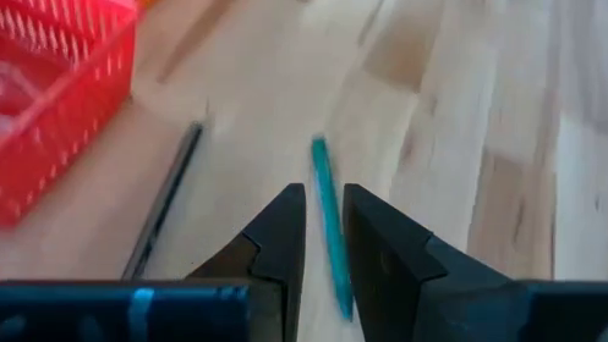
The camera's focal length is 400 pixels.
Query: Is the red bin located at (10, 95) closer to the image's left edge than to its right edge?
a. yes
b. no
Result: a.
Query: If this photo were mirrored horizontally, would the green pen located at (327, 222) appear to the left or right of the dark pen located at (164, 211)?
a. right
b. left
Result: b.
Query: If this photo were mirrored left to right, would the part of the red bin located at (10, 95) end up on the right half?
a. yes
b. no
Result: a.
Query: Taking horizontal pixel position as a number rising toward the right, does the dark pen located at (164, 211) score higher than the green pen located at (327, 222)?
a. no
b. yes
Result: a.
